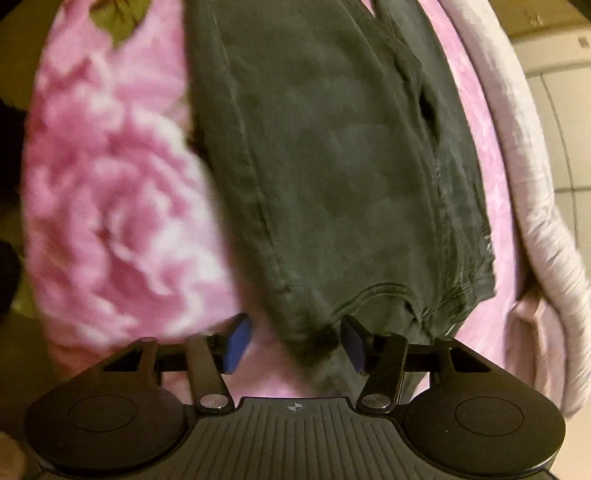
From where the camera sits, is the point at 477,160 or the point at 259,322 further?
the point at 477,160

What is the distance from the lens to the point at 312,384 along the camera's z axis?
17.7 cm

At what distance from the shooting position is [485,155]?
1.427 ft

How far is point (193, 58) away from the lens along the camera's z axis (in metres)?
0.131

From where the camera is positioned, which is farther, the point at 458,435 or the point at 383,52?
the point at 383,52

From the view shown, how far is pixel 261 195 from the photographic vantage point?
0.498ft

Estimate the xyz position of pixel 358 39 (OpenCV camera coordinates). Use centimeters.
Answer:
(6.0, -19.7, 19.1)

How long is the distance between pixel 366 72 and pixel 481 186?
319 mm

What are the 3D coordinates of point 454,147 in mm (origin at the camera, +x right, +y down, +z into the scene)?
(225, -152, 317)

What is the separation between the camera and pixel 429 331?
0.245m

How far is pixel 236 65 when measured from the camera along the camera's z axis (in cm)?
14.5

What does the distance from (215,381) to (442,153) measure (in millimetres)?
326

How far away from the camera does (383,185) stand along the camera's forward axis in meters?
0.208

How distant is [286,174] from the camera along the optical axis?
162 mm

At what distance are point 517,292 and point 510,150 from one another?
0.366 metres

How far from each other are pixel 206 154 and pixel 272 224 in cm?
5.4

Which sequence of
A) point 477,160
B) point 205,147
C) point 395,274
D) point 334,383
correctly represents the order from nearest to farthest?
point 205,147, point 334,383, point 395,274, point 477,160

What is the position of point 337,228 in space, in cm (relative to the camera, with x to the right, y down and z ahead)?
(3.0, -1.9, 18.4)

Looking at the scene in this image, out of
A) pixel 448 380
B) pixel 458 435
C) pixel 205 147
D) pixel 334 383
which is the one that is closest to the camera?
pixel 458 435

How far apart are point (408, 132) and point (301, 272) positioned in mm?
162

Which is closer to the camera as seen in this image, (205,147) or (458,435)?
(458,435)

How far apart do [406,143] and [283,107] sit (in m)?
0.117

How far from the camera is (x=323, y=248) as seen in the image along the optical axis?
0.177 m
